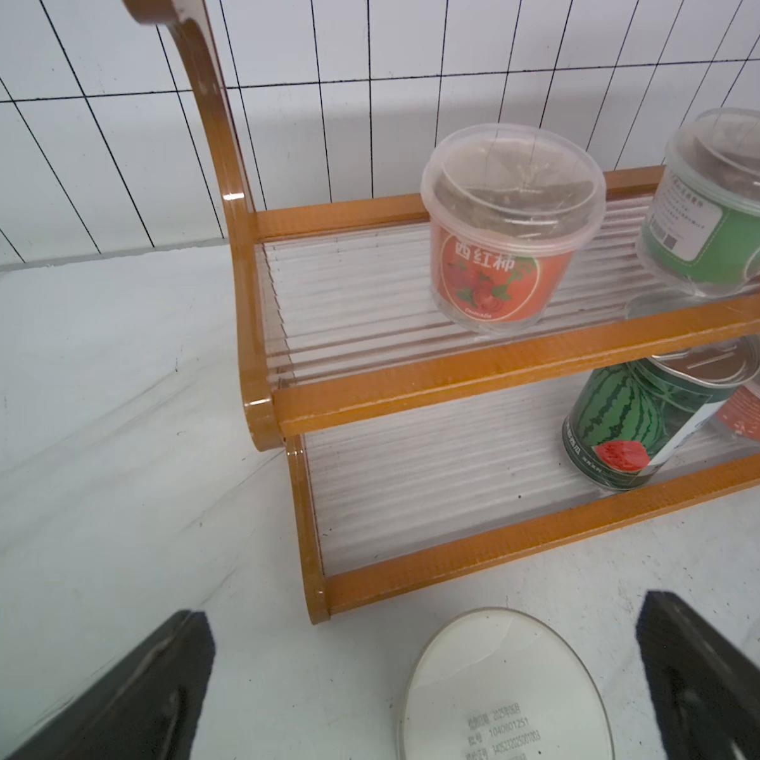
the can seen at (646, 402) lateral displacement from the jaws:
143 millimeters right
the can seen at (646, 402) along-axis offset from the gripper tips:
153 millimeters
